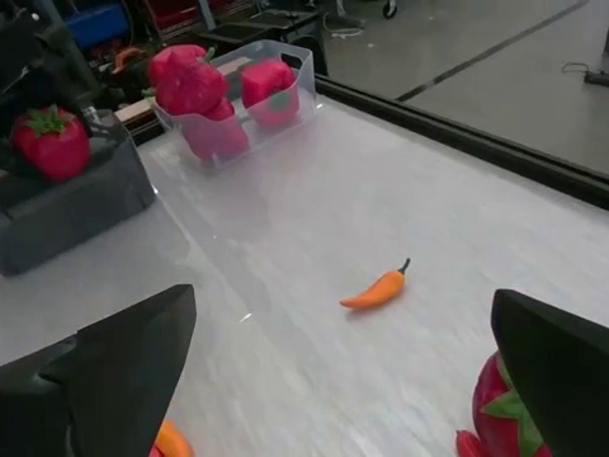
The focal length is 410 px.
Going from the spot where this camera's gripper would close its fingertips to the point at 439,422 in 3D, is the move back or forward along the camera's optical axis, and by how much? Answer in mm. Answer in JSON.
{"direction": "forward", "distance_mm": 128}

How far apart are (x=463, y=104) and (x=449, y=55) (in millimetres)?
689

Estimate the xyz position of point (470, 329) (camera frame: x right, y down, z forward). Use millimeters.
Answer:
(113, 69, 277)

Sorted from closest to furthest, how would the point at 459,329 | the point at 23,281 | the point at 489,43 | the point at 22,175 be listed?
the point at 459,329, the point at 22,175, the point at 23,281, the point at 489,43

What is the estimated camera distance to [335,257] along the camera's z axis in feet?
1.17

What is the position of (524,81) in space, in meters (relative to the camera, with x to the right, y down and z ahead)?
(1.201, -0.798, 2.219)

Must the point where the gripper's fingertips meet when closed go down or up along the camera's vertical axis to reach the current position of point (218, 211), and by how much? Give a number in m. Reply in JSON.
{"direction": "up", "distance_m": 0.037}

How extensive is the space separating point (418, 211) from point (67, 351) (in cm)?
34.4

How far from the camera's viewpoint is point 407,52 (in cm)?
283.9

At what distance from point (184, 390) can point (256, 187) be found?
0.24 metres

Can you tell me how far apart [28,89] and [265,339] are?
12.20 inches

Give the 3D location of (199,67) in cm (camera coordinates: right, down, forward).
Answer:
(-11.1, -17.1, 43.9)

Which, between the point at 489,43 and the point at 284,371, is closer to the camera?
the point at 284,371

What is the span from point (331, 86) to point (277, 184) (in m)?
0.21

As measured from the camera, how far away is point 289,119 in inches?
21.08

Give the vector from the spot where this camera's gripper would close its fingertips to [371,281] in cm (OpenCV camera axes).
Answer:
(4.2, 2.3, 21.8)

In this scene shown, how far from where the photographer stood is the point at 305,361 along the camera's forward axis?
0.29 meters

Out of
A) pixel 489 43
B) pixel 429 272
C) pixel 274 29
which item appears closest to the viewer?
pixel 429 272

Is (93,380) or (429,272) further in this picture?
(429,272)

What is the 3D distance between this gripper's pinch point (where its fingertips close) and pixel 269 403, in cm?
18.9

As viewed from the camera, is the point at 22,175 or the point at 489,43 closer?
the point at 22,175

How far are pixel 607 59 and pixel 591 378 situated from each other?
2829mm

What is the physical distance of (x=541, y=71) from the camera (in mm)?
2262

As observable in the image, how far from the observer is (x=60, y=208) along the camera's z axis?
41.2 cm

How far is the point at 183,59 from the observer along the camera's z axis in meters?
0.44

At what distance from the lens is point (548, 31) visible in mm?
2624

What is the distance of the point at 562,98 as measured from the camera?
202.4 centimetres
